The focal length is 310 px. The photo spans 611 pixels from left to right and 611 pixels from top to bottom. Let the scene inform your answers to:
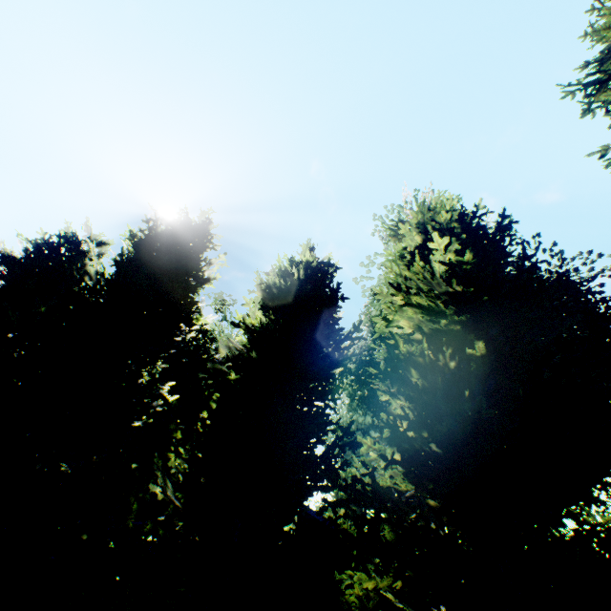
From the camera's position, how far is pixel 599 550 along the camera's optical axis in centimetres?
592

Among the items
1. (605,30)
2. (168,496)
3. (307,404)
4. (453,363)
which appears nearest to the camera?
(168,496)

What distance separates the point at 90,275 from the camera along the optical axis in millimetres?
8969

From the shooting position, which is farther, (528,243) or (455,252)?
(528,243)

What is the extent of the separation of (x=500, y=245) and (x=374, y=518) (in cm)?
987

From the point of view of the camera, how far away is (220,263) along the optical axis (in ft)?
40.2

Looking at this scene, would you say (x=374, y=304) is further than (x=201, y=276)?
Yes

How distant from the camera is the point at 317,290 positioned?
959 centimetres

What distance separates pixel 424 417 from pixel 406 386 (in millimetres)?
891

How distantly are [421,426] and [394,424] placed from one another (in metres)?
0.75

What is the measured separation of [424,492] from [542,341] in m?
4.78

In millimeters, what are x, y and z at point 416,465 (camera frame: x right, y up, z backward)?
(2167, -3116, -5953)

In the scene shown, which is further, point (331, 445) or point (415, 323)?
point (415, 323)

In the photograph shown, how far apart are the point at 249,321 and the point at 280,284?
1.57 metres

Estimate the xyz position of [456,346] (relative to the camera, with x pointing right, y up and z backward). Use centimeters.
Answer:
(352, -94, -710)

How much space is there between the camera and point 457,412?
5.93m

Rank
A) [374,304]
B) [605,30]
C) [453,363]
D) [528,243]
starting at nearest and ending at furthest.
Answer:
[453,363]
[605,30]
[374,304]
[528,243]

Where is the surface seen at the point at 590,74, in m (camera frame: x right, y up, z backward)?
(10.96, 8.87, -11.75)

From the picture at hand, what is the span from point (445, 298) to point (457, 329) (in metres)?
1.63

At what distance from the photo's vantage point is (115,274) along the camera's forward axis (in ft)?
32.9

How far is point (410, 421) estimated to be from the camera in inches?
254

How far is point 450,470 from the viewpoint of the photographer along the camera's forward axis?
5398 millimetres

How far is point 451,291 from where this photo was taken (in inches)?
318
